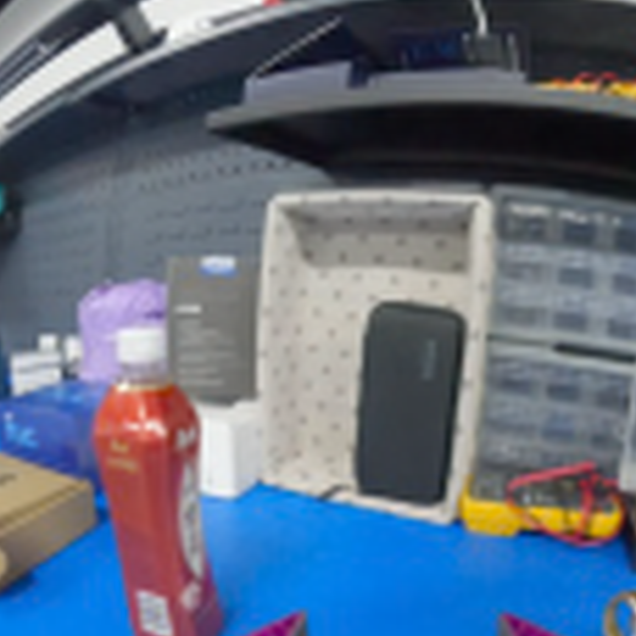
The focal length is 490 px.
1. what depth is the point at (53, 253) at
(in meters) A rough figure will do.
It's 1.21m away.
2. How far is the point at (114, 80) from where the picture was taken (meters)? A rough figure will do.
0.82m.
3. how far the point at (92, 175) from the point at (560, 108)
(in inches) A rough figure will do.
44in
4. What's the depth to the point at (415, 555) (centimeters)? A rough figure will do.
About 42cm from the camera.
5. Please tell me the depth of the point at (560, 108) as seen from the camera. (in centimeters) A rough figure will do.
39cm from the camera.
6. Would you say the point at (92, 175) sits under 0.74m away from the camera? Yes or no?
No
